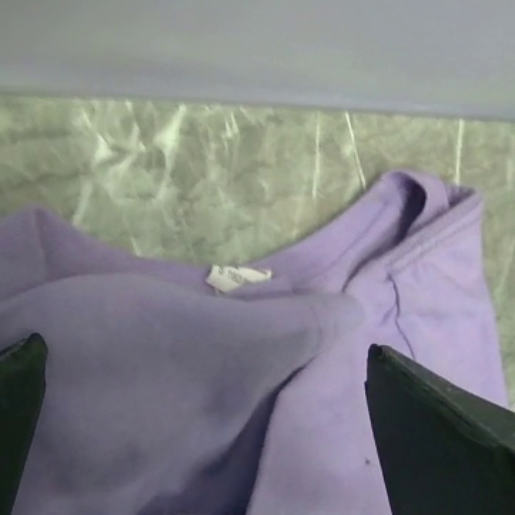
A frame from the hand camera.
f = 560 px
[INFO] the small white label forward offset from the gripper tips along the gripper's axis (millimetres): 50
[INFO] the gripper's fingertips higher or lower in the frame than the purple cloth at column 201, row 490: higher
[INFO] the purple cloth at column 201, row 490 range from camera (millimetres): 185
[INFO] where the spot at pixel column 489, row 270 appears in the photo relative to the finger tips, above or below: above
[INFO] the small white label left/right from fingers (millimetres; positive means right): +5
